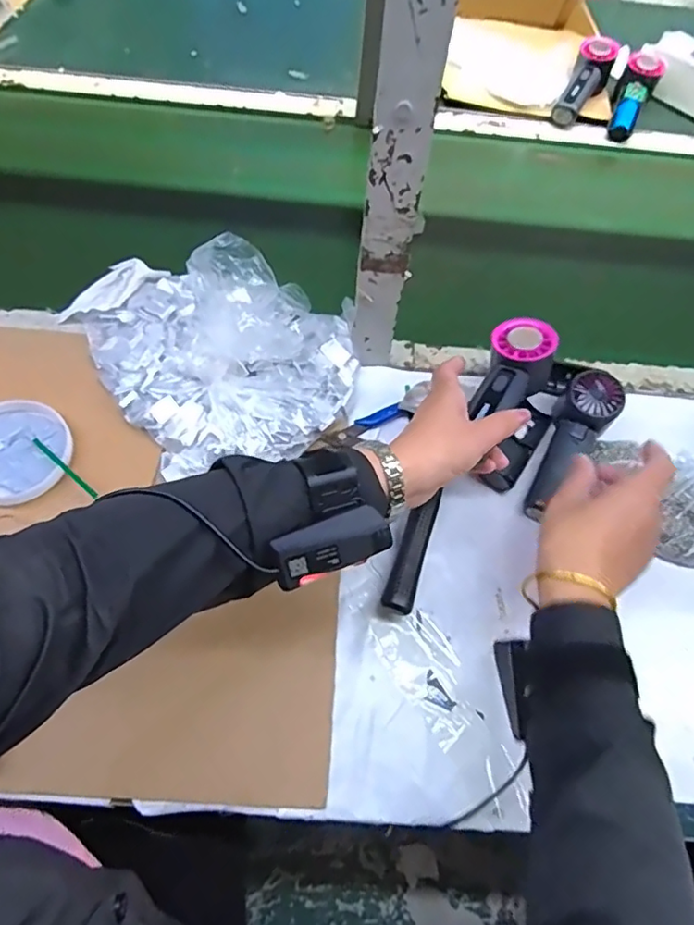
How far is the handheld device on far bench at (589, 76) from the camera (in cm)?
85.9
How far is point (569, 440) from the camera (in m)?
0.53
